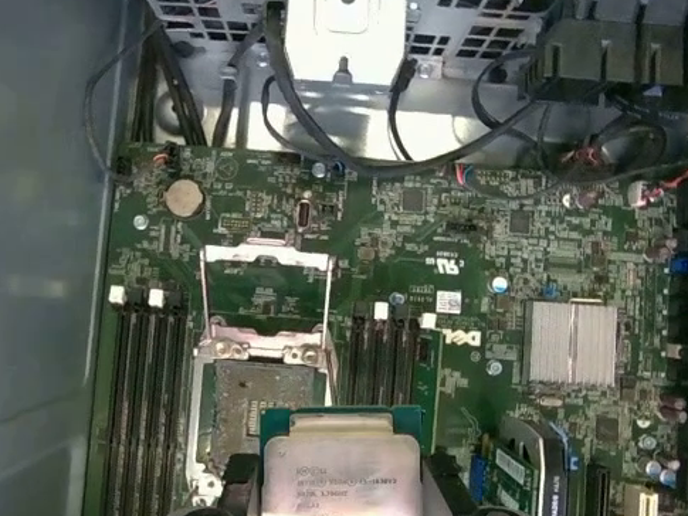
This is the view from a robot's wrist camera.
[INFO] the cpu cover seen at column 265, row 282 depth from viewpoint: 299 mm
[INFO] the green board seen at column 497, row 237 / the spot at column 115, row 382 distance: 216 mm
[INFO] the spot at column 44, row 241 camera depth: 230 mm
